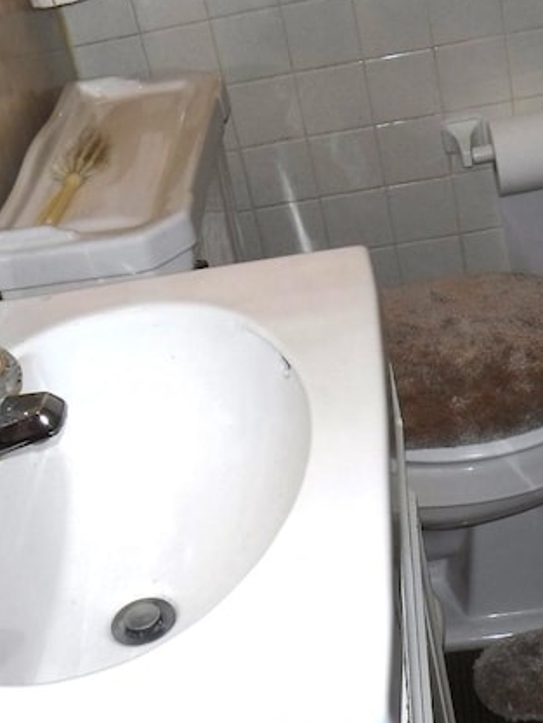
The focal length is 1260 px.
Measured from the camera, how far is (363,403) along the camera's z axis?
100cm

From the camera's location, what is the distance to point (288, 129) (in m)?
2.11

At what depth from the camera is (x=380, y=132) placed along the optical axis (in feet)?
6.95

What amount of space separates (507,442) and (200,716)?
0.95m

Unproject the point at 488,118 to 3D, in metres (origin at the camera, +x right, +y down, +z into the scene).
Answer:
(0.36, -0.40, 2.09)

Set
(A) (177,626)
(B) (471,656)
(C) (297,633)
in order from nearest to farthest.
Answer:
(C) (297,633) → (A) (177,626) → (B) (471,656)

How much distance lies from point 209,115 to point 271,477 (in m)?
0.88

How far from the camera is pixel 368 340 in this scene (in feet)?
3.55

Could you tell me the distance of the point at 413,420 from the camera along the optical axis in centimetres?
165

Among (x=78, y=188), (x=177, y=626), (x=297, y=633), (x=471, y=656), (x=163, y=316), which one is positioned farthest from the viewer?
(x=471, y=656)

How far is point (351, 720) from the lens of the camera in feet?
2.44

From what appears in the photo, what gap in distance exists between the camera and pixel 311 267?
1.20 meters

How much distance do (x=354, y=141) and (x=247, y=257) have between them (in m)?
0.27

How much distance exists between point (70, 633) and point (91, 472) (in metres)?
0.18

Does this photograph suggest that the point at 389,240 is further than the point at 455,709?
Yes

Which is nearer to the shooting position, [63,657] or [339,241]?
[63,657]

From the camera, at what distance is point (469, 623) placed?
1931mm

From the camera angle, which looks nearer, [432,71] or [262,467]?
[262,467]

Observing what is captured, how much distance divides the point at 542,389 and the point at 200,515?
2.30ft

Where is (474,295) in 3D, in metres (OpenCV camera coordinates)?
(0.29, -0.09, 1.83)

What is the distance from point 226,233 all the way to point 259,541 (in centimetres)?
93

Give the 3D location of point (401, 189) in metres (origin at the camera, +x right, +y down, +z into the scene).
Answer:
(0.22, -0.30, 2.18)

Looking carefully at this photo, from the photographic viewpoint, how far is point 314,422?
99 cm
